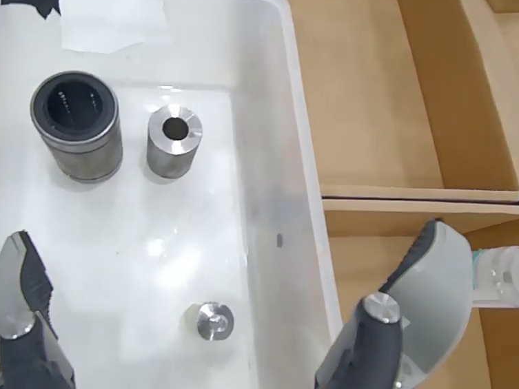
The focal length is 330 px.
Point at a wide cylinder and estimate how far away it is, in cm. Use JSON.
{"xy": [74, 109], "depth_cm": 22.7}
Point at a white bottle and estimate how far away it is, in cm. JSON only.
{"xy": [509, 275], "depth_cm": 19.2}
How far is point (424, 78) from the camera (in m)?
0.343
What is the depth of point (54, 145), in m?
0.198
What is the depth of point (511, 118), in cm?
28.4
